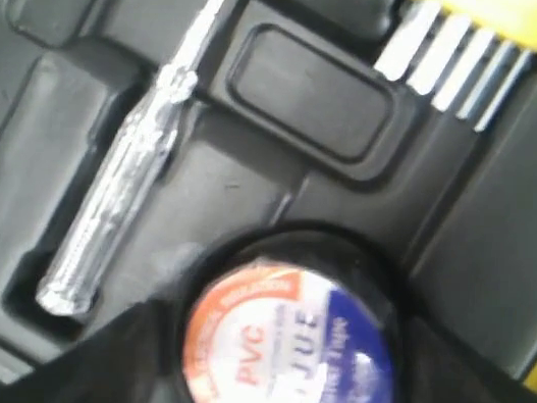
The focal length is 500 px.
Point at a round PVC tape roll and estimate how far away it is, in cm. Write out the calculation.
Location: (288, 366)
Edge pixels: (184, 352), (393, 382)
Size in the image = sqrt((393 - 184)**2 + (382 - 352)**2) = 211 px
Actual size ~ 4.5 cm
Depth = focal length * actual size / size in the image = 500 * 4.5 / 211 = 10.7 cm
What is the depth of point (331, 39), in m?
0.132
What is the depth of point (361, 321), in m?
0.106
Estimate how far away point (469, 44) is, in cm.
12.3
